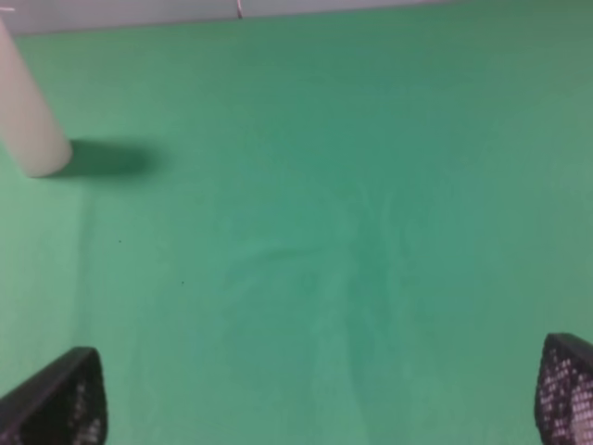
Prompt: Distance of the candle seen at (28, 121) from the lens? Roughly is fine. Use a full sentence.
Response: The distance between the lens and the candle seen at (28, 121) is 474 mm.

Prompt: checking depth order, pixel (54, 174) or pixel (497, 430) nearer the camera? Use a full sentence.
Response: Between pixel (54, 174) and pixel (497, 430), the one more in the foreground is pixel (497, 430).

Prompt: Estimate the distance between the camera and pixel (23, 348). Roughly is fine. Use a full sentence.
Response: As far as I can tell, pixel (23, 348) is 402 mm from the camera.

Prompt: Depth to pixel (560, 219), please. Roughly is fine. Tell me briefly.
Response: The distance between the lens and pixel (560, 219) is 430 mm.

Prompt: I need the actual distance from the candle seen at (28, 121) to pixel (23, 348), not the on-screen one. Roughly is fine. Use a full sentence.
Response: The estimated distance from pixel (23, 348) to the candle seen at (28, 121) is 191 mm.

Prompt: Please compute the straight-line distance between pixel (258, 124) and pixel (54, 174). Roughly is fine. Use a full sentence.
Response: In the real scene, pixel (258, 124) and pixel (54, 174) are separated by 194 mm, point to point.

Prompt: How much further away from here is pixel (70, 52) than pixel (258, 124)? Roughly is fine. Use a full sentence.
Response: Pixel (70, 52) sits deeper in the scene than pixel (258, 124), by 107 mm.

